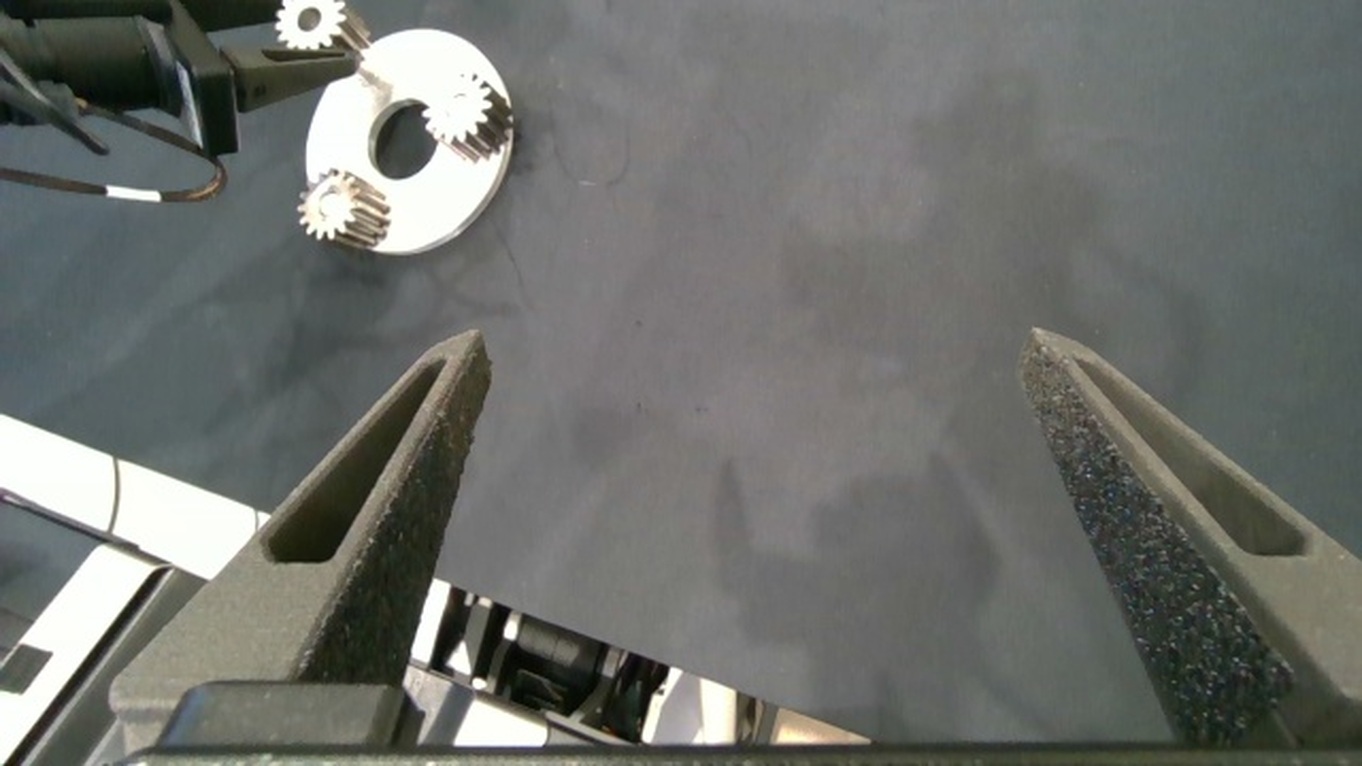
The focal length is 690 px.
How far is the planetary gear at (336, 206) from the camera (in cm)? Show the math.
True size ≈ 5.1 cm
Endpoints: (302, 199), (388, 218)
Size in pixels = √((388 − 302)² + (218 − 199)²) = 88 px
Distance from the camera = focal length × true size / size in pixels = 690 × 5.1 / 88 = 40.0 cm
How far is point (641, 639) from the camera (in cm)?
35.5
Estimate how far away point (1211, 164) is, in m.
0.317
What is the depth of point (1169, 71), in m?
0.325
